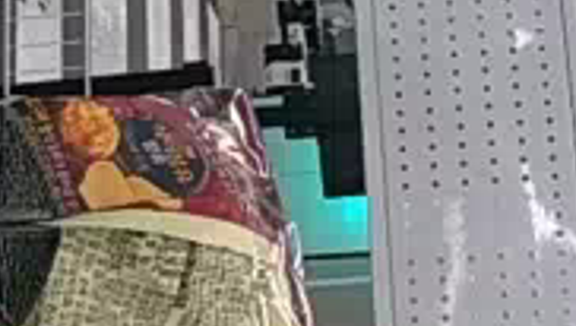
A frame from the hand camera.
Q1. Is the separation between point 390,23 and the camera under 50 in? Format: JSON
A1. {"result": true}

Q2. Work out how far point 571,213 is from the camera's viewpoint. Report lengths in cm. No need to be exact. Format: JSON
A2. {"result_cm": 57}

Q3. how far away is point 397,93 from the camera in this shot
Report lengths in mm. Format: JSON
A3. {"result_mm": 600}

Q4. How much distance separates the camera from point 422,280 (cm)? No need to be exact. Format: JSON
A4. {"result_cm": 56}

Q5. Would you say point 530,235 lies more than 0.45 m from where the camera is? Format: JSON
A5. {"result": true}

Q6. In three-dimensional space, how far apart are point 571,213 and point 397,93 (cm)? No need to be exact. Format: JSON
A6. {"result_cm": 18}

